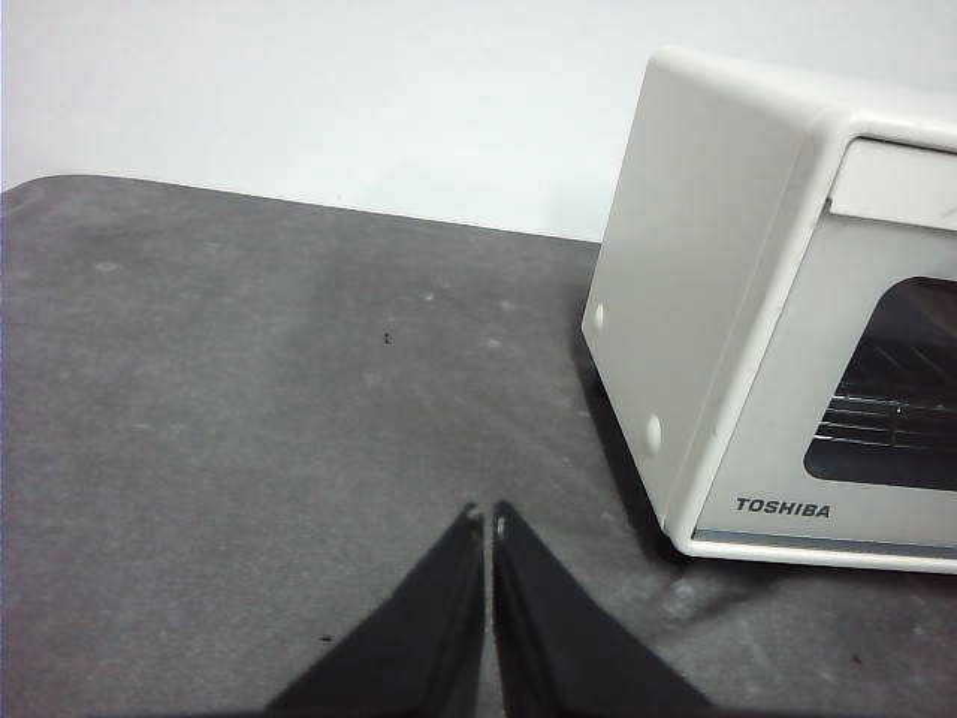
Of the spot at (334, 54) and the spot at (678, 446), the spot at (678, 446) is lower.
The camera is 21.8 cm above the table.
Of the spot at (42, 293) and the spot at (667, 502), the spot at (667, 502) is higher.
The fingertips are 13.4 cm off the table.
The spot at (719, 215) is 15.4 cm above the table.
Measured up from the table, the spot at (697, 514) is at 4.2 cm.
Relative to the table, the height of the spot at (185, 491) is 0.0 cm.
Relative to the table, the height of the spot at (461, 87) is 13.1 cm.
